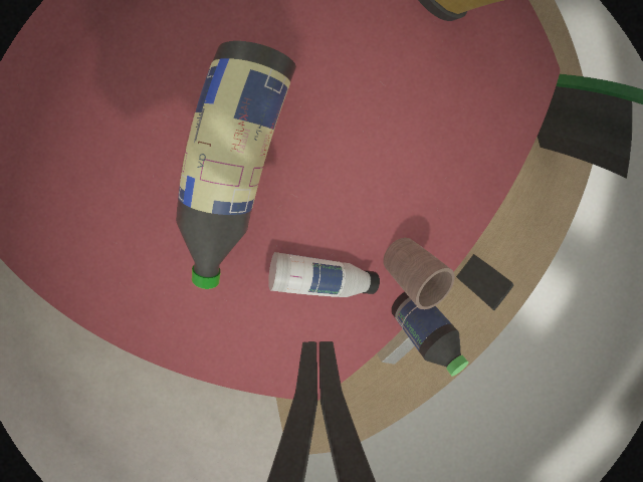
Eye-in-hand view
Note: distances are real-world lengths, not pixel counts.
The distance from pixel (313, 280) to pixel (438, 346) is 193 mm.
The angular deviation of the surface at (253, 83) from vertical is 76 deg.
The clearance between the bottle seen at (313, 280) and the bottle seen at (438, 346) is 83 mm.
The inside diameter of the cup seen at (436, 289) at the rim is 51 mm.
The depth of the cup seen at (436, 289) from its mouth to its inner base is 75 mm.
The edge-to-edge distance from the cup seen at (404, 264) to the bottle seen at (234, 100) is 181 mm.
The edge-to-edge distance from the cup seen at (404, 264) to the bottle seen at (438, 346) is 47 mm.
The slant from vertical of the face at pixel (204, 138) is 64 deg.
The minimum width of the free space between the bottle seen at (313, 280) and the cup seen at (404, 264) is 19 mm.
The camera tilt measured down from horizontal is 60 deg.
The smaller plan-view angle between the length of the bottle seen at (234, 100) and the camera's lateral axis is 71 deg.
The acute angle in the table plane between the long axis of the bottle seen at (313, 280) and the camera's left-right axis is 18 deg.
